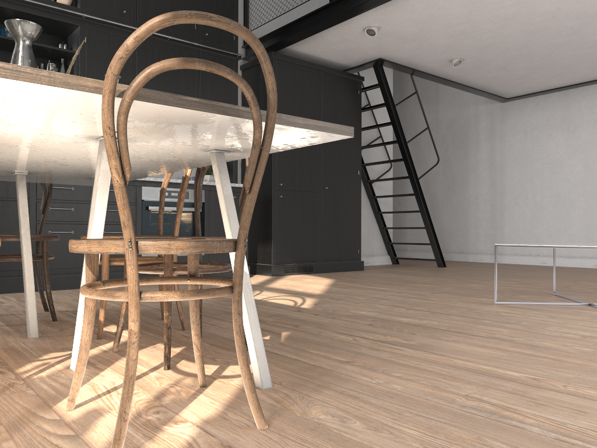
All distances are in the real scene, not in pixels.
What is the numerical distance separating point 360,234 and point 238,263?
5.15 metres

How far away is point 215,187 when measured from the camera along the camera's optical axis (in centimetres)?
503

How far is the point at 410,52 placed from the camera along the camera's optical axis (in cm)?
572

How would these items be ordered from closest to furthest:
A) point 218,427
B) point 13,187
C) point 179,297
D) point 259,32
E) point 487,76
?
point 179,297 < point 218,427 < point 13,187 < point 259,32 < point 487,76

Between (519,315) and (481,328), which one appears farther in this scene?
(519,315)

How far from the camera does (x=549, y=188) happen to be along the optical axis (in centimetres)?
735

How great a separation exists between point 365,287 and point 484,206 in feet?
14.7

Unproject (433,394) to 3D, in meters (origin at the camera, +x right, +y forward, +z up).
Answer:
(0.39, 1.50, -0.48)

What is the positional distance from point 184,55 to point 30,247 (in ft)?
10.5

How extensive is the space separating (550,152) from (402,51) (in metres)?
3.06

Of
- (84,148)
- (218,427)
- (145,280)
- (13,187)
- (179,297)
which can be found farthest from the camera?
(13,187)

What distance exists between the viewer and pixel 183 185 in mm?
2447

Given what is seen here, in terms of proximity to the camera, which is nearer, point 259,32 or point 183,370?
point 183,370

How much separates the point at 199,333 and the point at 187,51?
4164 mm

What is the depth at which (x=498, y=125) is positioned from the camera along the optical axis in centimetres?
795

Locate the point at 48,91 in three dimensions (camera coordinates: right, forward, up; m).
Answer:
(-0.50, 1.03, 0.27)

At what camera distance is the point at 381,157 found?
7.46 meters

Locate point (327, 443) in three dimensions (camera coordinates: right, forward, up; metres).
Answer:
(0.06, 1.15, -0.48)

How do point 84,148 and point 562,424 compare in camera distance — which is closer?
point 562,424

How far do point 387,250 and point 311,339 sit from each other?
5.39m

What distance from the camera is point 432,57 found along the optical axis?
19.3ft

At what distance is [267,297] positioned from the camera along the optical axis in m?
3.72

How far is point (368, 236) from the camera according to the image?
7.29 metres
